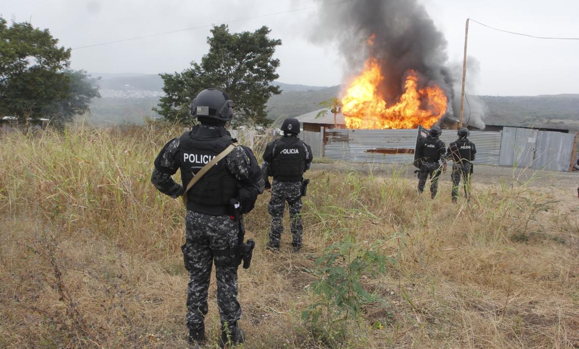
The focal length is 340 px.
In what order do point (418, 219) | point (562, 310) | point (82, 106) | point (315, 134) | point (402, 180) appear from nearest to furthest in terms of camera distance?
point (562, 310) < point (418, 219) < point (402, 180) < point (315, 134) < point (82, 106)

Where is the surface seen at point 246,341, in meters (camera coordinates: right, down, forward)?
(-0.34, 1.32, 2.70)

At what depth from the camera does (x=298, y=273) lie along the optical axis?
407 centimetres

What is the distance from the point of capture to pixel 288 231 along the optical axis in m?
5.51

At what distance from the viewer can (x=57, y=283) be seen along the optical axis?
248 cm

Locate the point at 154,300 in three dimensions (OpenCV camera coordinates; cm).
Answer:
(-129, 120, 327)

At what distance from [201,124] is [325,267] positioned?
152 centimetres

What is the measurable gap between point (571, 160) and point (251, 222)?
18.0m

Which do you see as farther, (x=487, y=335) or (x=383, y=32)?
(x=383, y=32)

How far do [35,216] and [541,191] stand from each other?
773 centimetres

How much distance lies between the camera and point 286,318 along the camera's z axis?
2988mm

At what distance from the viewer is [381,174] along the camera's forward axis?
702 cm

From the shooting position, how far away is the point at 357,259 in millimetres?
2736

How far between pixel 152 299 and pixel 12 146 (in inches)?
188

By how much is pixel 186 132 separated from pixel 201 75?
61.0ft

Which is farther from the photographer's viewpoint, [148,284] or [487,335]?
[148,284]

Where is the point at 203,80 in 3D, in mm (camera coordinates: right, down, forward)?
(-4899, -5320, 19375)

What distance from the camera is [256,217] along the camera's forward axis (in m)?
5.54

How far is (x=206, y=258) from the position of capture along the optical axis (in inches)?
108

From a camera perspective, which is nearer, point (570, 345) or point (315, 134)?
point (570, 345)

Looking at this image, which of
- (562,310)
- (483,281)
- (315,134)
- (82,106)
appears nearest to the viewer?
(562,310)

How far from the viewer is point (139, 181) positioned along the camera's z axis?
4699 millimetres

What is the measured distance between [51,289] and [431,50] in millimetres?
23743
